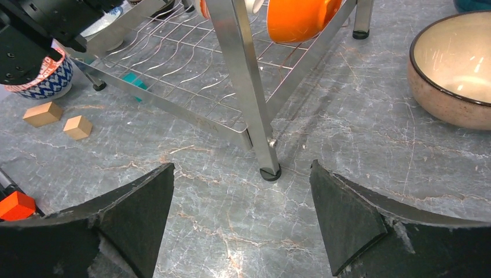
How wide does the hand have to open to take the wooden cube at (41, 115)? approx. 33 millimetres
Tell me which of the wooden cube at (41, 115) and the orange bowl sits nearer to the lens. the orange bowl
